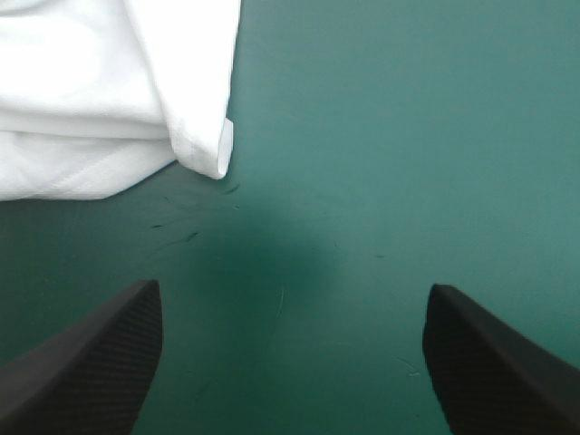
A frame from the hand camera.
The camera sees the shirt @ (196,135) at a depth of 22.8 cm.
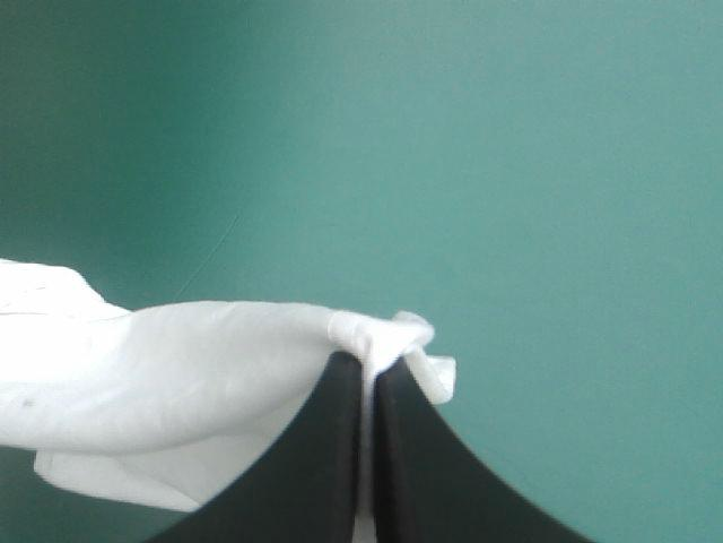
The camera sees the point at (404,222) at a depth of 30.4 cm.
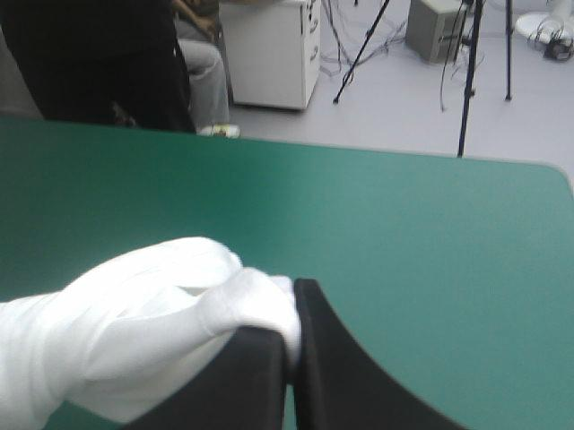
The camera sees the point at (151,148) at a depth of 83.5 cm.
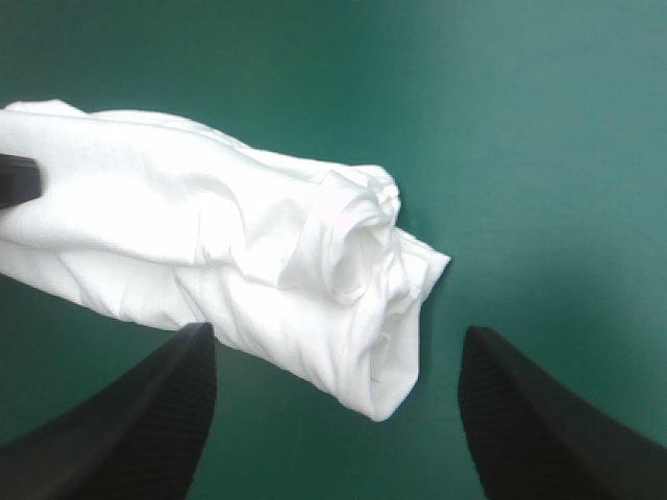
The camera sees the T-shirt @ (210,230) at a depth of 23.4 cm.
